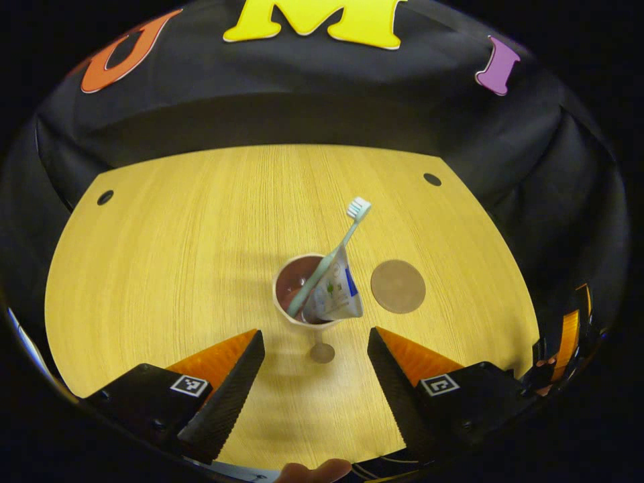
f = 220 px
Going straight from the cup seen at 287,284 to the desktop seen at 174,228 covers 249 millimeters.
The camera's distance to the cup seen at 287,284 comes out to 205 millimeters.
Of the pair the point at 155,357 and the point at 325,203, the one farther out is the point at 325,203.
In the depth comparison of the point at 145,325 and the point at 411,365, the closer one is the point at 411,365.
